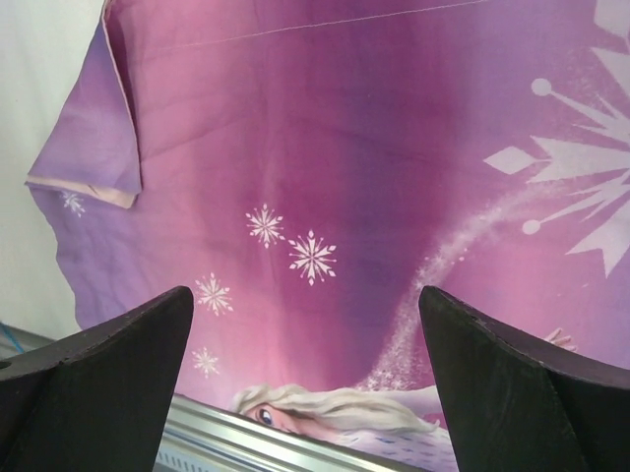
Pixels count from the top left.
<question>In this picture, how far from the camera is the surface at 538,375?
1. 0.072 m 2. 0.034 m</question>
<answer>1</answer>
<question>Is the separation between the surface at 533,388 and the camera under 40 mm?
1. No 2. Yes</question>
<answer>1</answer>
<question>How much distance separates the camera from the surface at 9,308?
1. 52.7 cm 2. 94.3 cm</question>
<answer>1</answer>
